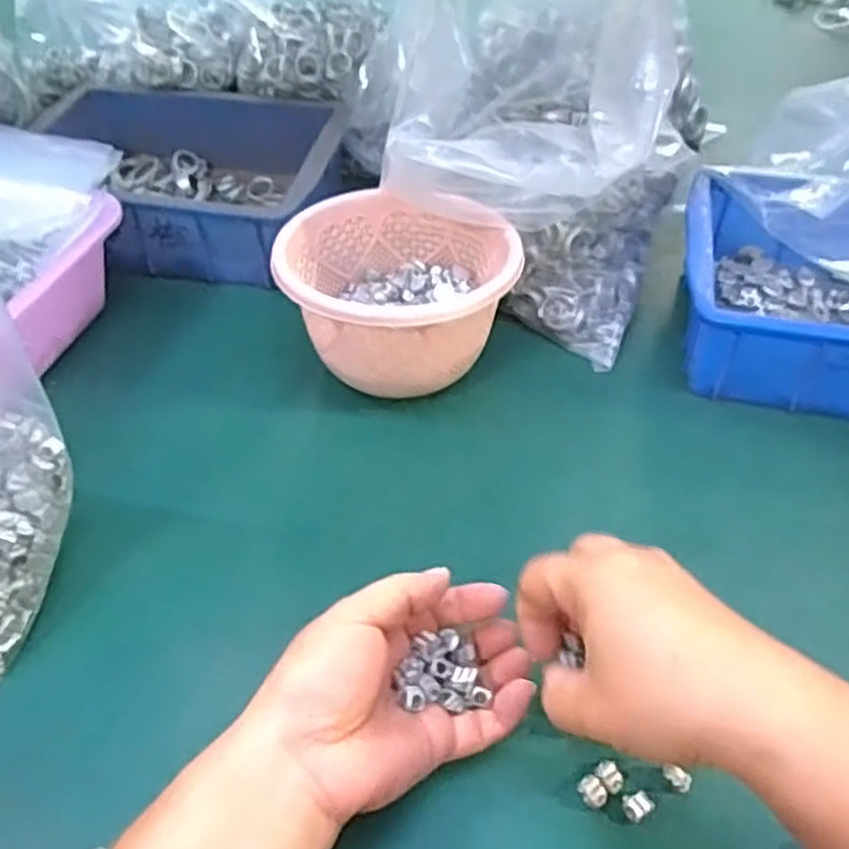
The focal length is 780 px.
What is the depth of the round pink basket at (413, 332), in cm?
50.8
